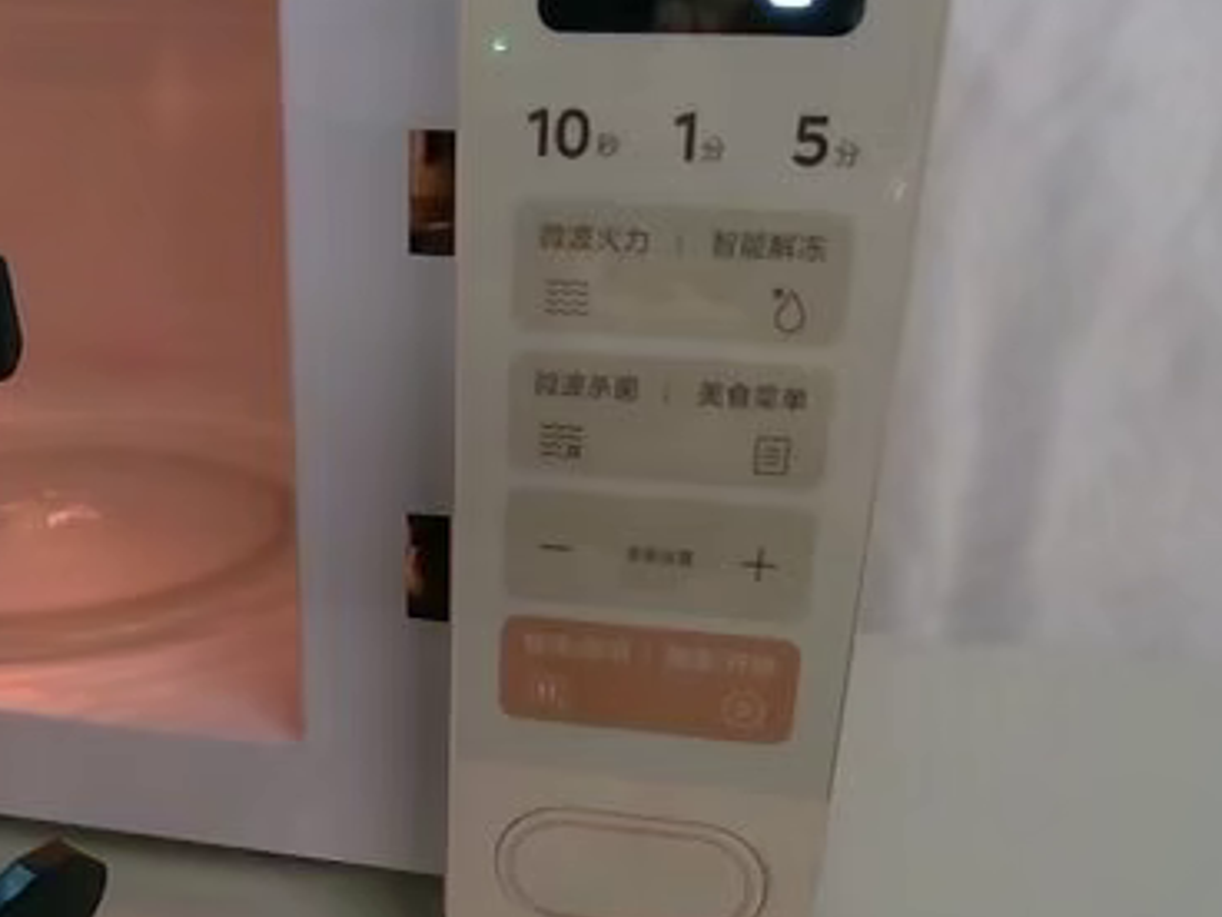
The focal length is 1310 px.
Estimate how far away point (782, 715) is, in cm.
25.4
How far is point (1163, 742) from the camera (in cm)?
42.5
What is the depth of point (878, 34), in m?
0.204
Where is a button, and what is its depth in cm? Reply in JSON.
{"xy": [599, 868], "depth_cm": 27.7}
